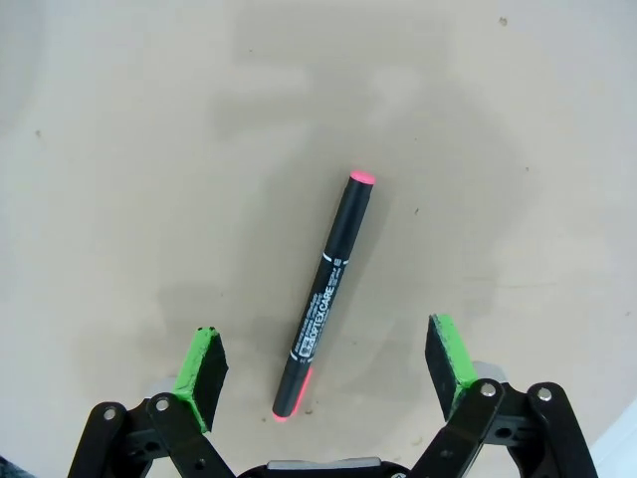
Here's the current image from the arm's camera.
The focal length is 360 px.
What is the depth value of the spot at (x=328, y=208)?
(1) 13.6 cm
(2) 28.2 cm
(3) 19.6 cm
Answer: 1
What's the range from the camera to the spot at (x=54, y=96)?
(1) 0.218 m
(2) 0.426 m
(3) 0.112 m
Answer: 3
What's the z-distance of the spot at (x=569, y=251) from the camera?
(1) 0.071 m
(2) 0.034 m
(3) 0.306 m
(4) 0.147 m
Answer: 4
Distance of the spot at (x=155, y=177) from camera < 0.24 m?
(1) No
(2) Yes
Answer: 2
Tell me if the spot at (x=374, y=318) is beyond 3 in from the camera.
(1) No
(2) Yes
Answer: 2
